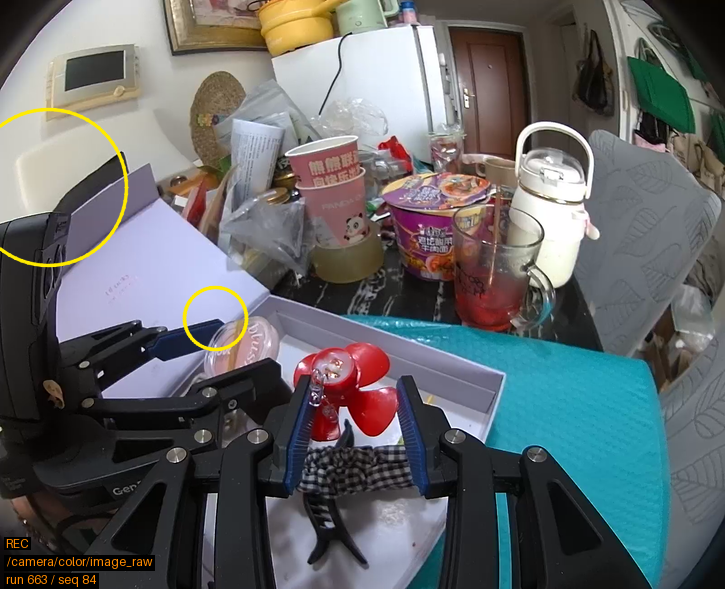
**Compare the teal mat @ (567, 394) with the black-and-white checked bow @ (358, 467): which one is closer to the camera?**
black-and-white checked bow

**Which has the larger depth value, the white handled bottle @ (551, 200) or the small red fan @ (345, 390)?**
white handled bottle

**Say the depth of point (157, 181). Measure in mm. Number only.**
379

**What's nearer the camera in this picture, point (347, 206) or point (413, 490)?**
point (413, 490)

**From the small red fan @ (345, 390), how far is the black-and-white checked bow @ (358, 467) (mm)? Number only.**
72

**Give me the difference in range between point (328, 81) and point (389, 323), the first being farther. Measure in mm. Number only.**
333

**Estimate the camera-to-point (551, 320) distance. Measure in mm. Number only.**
259

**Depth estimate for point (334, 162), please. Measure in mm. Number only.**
270

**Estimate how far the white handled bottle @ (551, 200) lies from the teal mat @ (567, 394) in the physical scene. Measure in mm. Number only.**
192

